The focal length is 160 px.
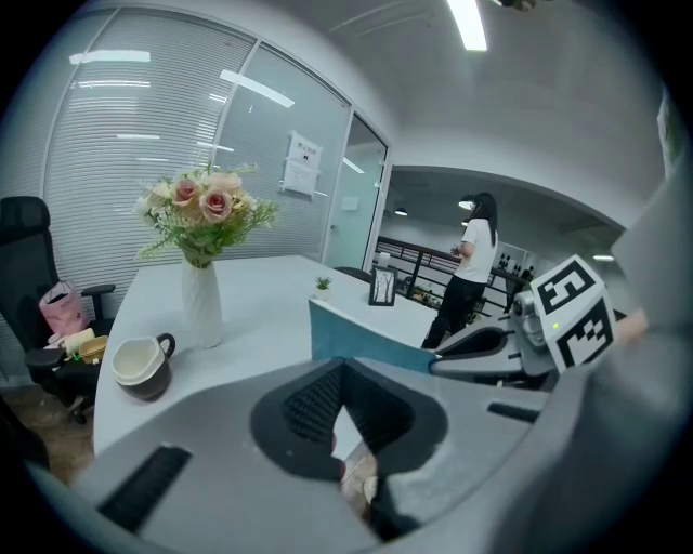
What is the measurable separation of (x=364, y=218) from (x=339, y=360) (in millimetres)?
2305

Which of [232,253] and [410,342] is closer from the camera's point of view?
[410,342]

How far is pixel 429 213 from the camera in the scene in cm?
426.2

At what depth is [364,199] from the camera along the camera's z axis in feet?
6.903

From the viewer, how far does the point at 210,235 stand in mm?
179

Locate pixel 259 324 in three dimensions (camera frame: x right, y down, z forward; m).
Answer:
(-0.219, 0.123, 0.384)

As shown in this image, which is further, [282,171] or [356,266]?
[356,266]

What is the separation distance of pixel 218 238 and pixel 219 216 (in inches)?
2.23

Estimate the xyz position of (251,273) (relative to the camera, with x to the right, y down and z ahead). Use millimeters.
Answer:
(-433, -15, 704)

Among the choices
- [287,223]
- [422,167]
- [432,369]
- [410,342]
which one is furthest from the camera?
[422,167]

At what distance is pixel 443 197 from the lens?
3.857 metres

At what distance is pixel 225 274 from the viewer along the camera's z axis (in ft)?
2.060

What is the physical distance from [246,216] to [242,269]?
634mm

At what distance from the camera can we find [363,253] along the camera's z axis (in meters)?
2.422

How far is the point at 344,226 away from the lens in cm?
207.6

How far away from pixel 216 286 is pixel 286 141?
126.5cm

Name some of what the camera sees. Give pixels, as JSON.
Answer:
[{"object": "cover", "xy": [354, 335]}]

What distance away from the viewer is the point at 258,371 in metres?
0.256
